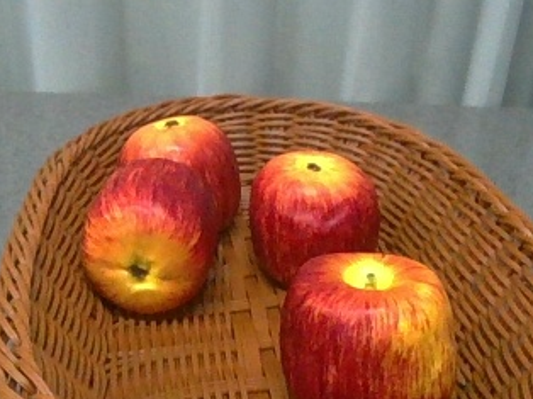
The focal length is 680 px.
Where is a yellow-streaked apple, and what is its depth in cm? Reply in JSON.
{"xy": [153, 219], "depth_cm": 30.6}
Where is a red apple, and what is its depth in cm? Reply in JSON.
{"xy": [367, 350], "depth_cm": 23.7}
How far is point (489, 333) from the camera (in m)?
0.30
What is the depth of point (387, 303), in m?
0.24
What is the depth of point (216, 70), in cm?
66.5
